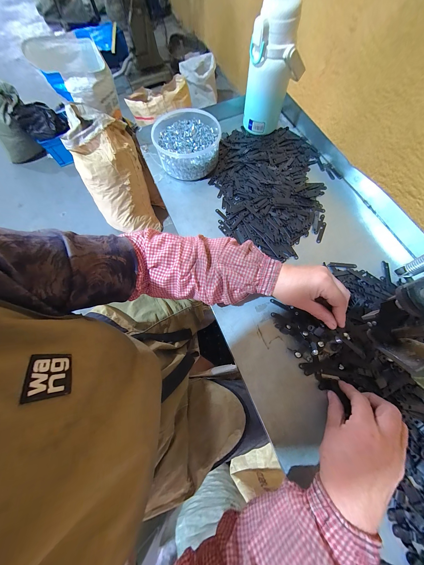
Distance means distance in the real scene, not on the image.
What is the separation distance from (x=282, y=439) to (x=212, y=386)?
247mm

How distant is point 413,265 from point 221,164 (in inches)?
17.07

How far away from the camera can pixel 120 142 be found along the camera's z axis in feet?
3.056

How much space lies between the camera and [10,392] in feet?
0.490

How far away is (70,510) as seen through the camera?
13.9cm

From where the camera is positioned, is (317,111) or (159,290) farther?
(317,111)

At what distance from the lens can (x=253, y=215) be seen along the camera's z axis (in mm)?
389

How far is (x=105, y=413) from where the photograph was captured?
7.96 inches

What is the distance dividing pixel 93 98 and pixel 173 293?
1.360 meters

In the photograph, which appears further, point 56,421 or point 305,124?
point 305,124

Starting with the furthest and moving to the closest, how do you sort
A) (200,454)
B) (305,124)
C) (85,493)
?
(305,124) > (200,454) > (85,493)

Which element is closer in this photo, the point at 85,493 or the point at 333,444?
the point at 85,493

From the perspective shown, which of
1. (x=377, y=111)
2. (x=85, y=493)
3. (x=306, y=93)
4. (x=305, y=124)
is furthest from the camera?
(x=306, y=93)

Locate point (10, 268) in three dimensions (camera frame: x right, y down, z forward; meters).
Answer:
(-0.180, -0.012, 0.168)

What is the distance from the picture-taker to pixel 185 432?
0.398 meters

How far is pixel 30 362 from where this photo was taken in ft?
0.548

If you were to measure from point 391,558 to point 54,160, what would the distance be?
96.41 inches

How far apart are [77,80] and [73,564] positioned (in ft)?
5.317

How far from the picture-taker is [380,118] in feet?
3.020

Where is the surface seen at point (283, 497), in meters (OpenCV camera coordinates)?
(0.085, 0.256, 0.223)

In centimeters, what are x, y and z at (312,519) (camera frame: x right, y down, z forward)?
(10.0, 23.5, 18.6)

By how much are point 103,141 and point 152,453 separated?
1184mm

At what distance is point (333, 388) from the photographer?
0.287 m
